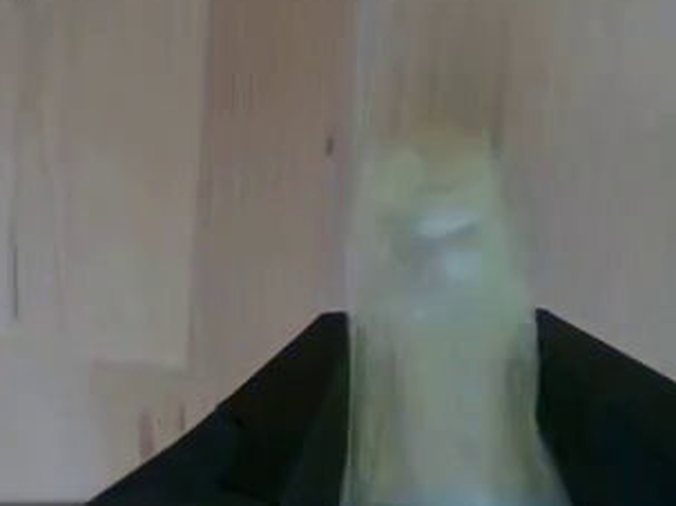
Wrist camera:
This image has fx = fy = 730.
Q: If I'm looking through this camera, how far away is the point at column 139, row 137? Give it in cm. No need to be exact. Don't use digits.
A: twenty-six centimetres
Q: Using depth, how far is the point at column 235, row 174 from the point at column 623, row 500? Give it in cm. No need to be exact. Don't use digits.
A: twenty-one centimetres
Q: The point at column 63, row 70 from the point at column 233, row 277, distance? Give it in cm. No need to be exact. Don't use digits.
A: ten centimetres
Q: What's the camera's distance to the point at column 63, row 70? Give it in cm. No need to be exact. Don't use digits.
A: twenty-six centimetres
